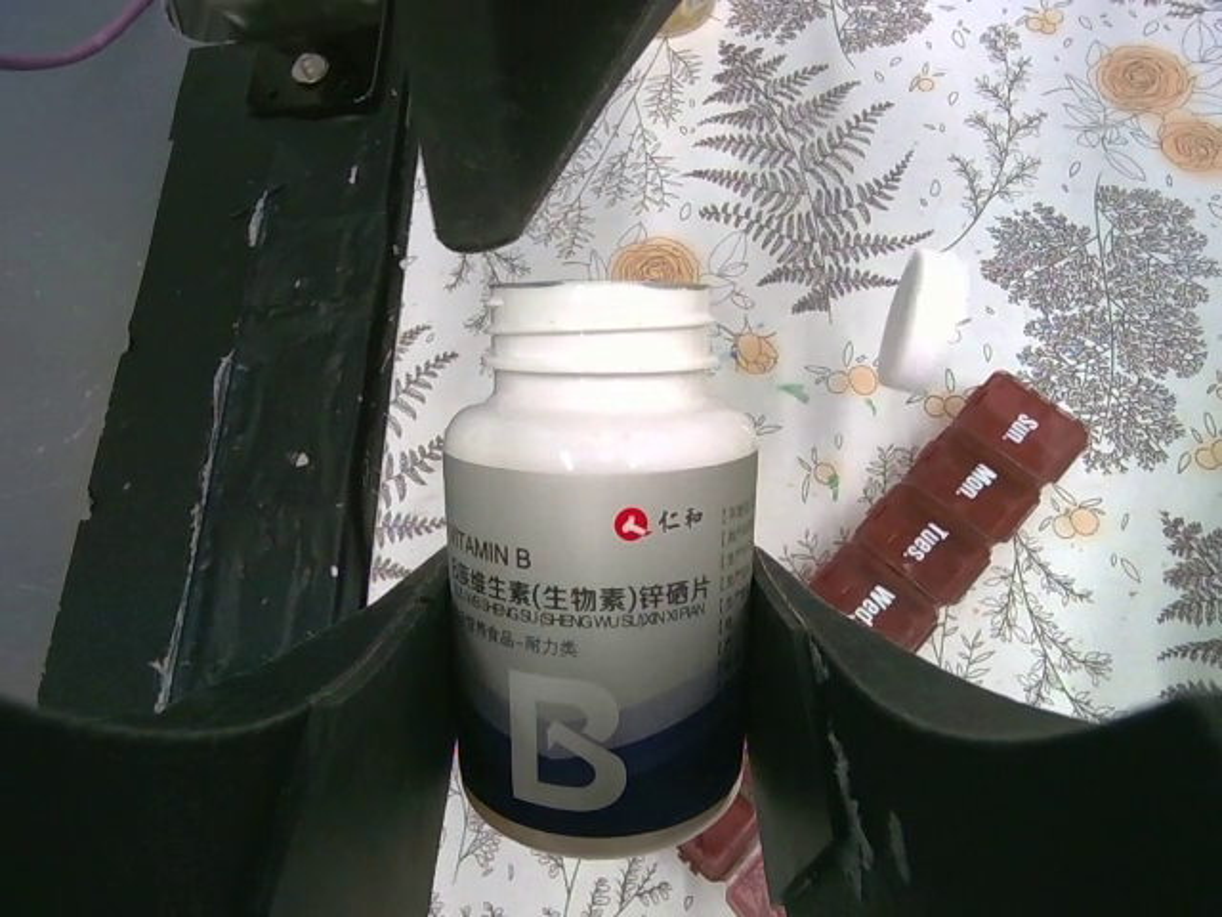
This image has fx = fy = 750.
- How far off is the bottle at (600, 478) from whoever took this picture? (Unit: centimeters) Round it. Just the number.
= 10
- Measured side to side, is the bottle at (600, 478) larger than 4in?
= No.
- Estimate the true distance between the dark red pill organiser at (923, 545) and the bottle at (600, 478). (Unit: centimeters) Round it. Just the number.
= 19
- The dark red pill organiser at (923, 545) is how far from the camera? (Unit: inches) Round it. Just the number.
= 10
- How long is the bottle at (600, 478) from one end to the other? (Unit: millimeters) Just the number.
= 84
